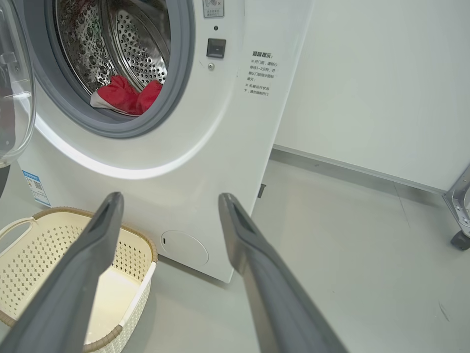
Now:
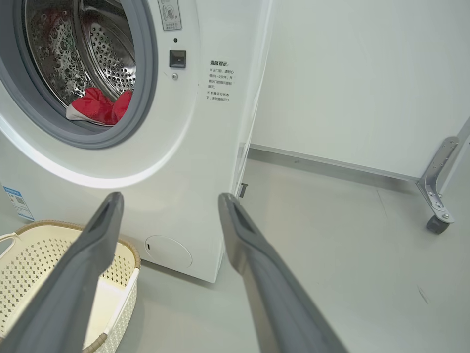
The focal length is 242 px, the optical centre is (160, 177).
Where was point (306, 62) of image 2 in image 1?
[337, 62]
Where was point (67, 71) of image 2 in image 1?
[91, 58]
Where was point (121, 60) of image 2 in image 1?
[146, 50]
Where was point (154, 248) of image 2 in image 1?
[170, 243]
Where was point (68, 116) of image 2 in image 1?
[92, 103]
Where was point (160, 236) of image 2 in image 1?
[178, 232]
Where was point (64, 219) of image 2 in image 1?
[80, 206]
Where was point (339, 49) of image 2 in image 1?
[374, 51]
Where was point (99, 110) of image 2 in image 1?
[124, 99]
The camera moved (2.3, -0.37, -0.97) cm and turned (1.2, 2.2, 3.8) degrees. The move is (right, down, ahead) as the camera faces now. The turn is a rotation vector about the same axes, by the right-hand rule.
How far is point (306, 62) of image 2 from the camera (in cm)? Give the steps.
In image 1: (337, 62)
Lens distortion: too large to triangulate
Depth: about 68.7 cm
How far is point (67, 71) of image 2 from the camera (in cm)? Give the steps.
In image 1: (91, 58)
Lens distortion: small
Without the rotation = (91, 58) rotated by (-1.2, -2.2, -3.8) degrees = (74, 68)
Disparity in x = 74 - 67 = 7 px, too small to triangulate
Depth: about 57.2 cm
